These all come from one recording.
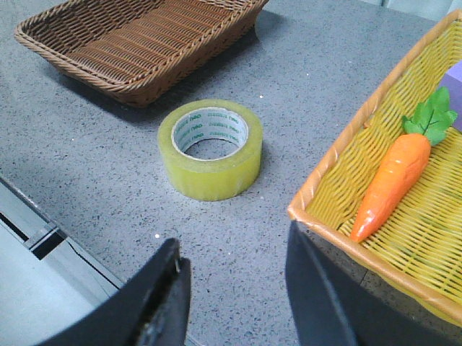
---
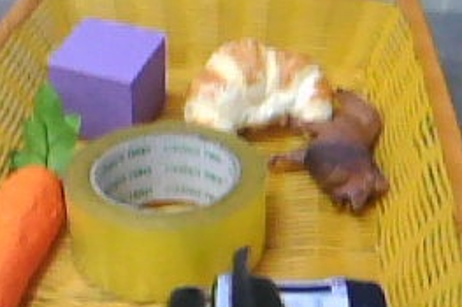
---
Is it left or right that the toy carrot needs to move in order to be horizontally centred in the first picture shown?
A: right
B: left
B: left
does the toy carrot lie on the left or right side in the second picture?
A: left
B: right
A: left
